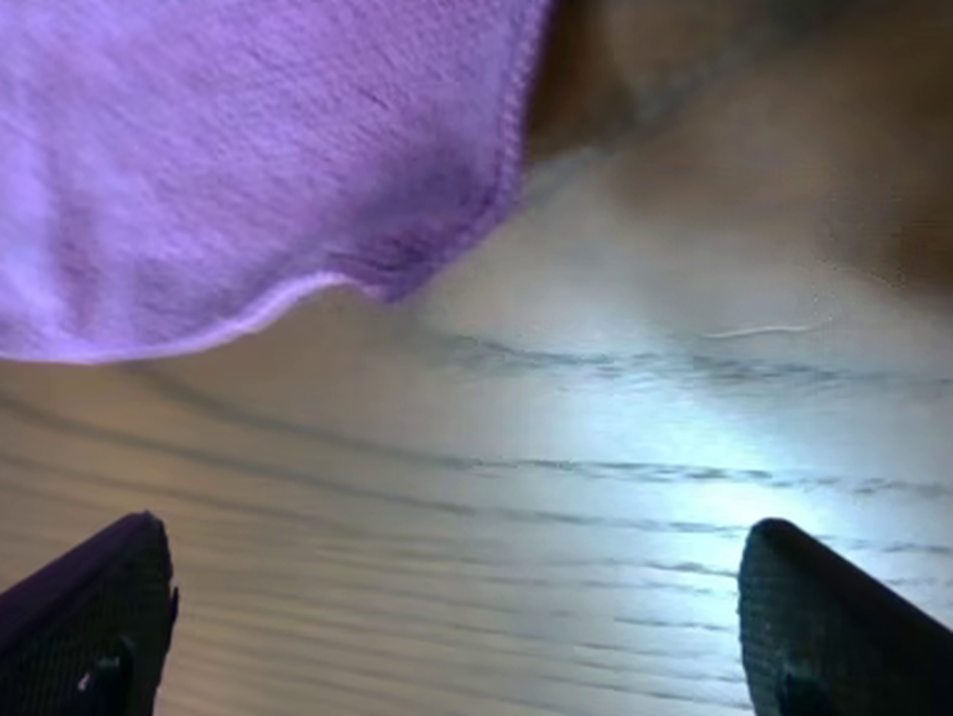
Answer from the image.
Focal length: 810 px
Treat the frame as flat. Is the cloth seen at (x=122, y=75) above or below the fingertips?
In the frame, the cloth seen at (x=122, y=75) is above the fingertips.
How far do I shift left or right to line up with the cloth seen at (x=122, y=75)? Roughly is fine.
It comes to 8 centimetres to the left.
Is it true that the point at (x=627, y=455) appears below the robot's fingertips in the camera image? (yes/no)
No.
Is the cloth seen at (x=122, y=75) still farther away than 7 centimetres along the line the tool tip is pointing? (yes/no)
Yes
